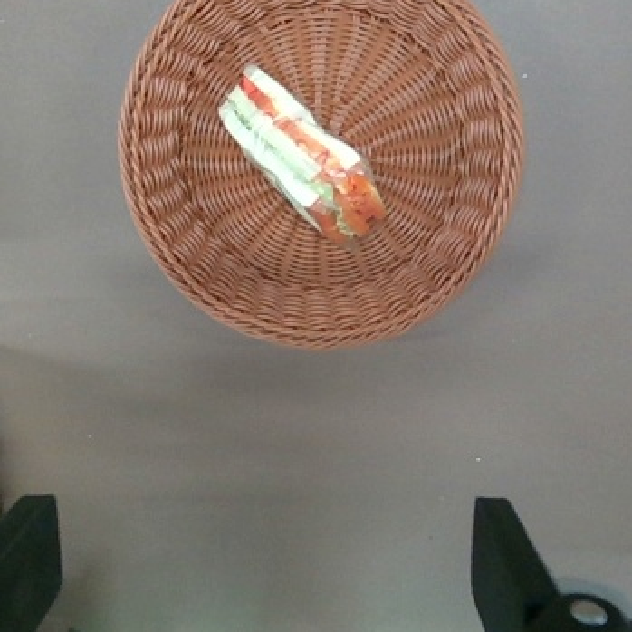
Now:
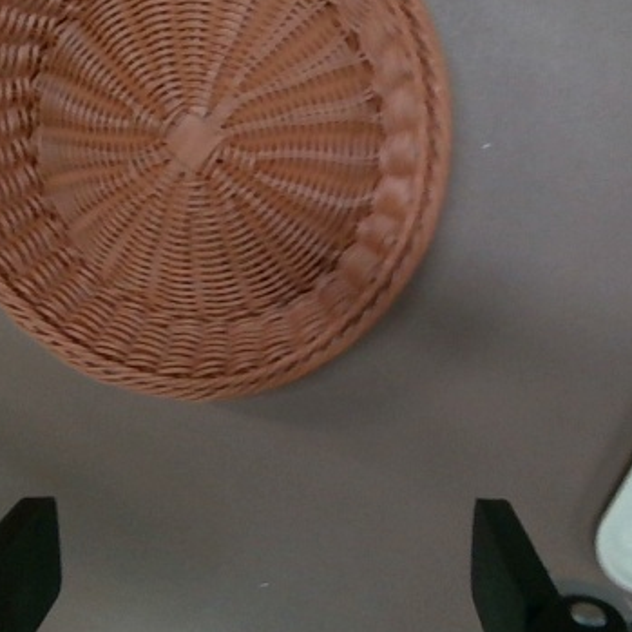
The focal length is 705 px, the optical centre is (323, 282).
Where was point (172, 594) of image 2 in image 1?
[413, 498]
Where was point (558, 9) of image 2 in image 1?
out of view
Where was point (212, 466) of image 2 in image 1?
[410, 387]
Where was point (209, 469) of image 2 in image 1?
[408, 391]
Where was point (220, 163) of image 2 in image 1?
hidden
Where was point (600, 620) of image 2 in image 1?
on the gripper
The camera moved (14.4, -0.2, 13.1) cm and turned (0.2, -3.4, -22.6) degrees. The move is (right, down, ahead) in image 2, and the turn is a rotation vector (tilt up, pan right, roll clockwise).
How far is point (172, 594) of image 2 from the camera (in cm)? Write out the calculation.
Match in image 1: (413, 498)
Lens distortion: small
Corrected for the turn = (413, 498) rotated by (-0.2, 3.4, 22.6) degrees = (363, 528)
Disparity in x = 363 - 172 = 191 px
Pixels from centre = 363 - 323 = 40 px
Depth = (focal length * move right - pixels from centre * move ahead) / disparity = (705 * 14.4 - 40 * 13.1) / 191 = (10152 - 524) / 191 = 9628 / 191 = 50.4 cm
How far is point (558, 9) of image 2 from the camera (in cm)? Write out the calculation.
Match in image 1: out of view, so can't triangulate
Depth by eye ~ 37.8 cm
